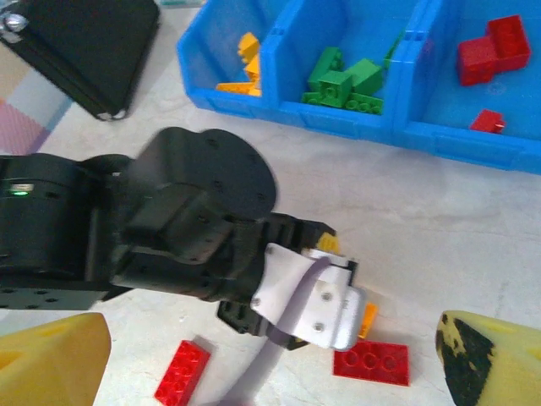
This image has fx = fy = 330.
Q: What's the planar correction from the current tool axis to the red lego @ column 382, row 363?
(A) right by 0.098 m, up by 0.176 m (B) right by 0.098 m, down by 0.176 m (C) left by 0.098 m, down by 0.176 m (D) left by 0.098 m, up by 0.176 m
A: B
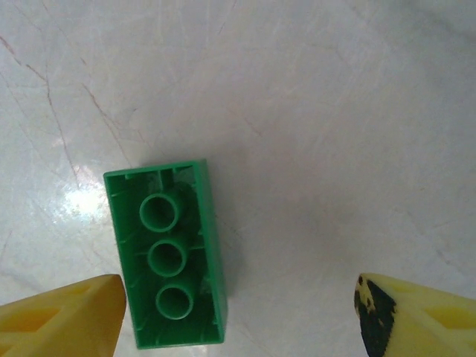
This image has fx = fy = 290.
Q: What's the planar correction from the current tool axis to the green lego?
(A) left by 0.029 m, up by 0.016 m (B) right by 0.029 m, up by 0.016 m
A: A
